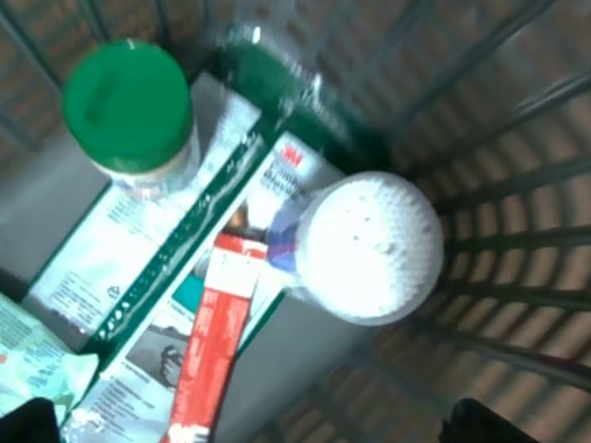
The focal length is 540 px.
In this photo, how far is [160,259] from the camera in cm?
34.1

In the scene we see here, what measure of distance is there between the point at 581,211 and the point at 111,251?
0.263 metres

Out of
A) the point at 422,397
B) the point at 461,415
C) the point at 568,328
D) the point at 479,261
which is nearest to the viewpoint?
the point at 461,415

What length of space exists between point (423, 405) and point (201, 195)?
0.618ft

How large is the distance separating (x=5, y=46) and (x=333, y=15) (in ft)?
0.583

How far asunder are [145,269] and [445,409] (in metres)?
0.198

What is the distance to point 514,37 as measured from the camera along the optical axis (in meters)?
0.234

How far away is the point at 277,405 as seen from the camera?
13.59 inches

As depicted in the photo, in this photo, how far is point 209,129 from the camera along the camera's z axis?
358mm

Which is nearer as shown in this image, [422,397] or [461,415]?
[461,415]

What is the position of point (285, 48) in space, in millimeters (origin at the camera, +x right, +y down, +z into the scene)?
(-8, -117, 368)

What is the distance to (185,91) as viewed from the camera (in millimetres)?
276

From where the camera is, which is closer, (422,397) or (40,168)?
(422,397)

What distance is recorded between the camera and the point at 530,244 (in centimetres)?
28.5

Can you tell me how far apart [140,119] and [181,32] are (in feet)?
0.322

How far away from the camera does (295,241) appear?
29.4cm

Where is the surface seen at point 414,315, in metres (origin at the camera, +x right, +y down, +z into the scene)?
(0.073, 0.059, 0.339)

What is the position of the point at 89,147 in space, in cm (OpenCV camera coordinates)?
(-10.5, -3.8, 26.7)

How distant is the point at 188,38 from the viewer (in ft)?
1.153

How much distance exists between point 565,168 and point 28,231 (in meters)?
0.309

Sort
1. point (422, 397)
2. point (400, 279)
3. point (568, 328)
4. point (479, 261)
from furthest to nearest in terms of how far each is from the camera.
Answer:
point (479, 261)
point (400, 279)
point (422, 397)
point (568, 328)

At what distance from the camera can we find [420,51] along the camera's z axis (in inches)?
11.13

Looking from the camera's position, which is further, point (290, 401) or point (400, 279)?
point (290, 401)
